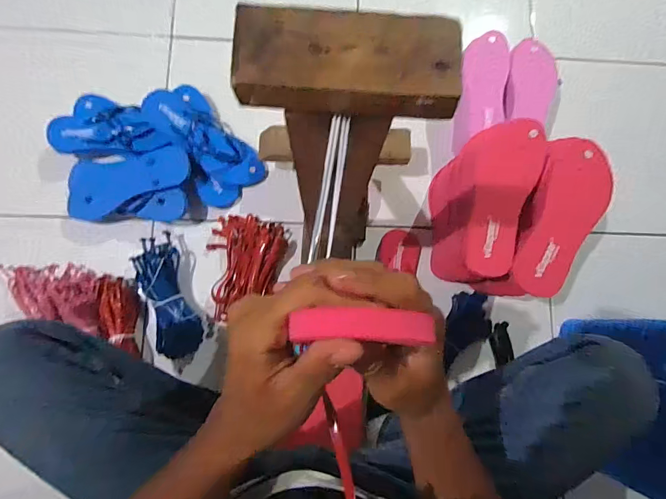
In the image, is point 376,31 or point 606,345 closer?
point 376,31

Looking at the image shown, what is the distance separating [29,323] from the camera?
1.357ft

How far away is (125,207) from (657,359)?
85.9 cm

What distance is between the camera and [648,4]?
0.881 metres

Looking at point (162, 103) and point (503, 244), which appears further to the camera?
point (162, 103)

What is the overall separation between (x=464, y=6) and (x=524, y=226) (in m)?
0.729

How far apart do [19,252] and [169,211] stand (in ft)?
1.062

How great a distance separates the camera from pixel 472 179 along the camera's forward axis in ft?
1.887

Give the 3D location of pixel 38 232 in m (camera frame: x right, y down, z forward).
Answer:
(-0.594, -0.035, 0.769)

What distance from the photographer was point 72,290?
635 millimetres

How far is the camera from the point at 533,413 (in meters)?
0.413

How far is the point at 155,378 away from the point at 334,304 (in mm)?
392

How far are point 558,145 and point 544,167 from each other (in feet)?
0.140

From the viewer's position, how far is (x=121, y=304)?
2.215 feet

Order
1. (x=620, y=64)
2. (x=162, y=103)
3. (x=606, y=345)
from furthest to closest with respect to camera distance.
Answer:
1. (x=620, y=64)
2. (x=162, y=103)
3. (x=606, y=345)

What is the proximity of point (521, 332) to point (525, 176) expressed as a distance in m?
0.343

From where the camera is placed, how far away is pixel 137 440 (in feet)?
1.519

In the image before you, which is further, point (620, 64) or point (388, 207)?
point (620, 64)

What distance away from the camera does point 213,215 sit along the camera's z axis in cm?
75.1

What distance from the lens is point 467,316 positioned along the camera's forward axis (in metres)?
0.720

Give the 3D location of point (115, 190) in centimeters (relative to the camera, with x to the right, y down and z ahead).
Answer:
(-40.1, -10.8, 70.3)

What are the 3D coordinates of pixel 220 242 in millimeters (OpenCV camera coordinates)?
(-220, -13, 743)

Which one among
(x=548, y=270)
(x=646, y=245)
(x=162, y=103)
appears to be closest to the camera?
(x=548, y=270)
